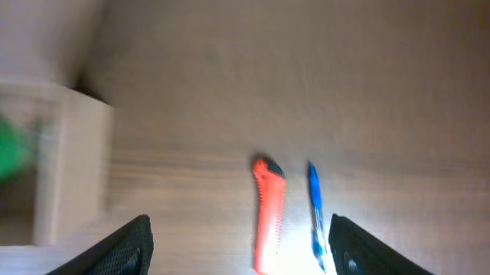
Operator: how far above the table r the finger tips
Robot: 8.9 inches
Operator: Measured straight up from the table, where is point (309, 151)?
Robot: 0.0 inches
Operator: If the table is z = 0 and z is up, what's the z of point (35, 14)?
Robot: 2.9 inches
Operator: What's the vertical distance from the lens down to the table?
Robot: 12.6 inches
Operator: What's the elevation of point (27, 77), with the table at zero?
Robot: 3.9 inches
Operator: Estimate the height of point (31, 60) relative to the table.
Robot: 3.7 inches
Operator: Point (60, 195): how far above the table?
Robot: 3.7 inches
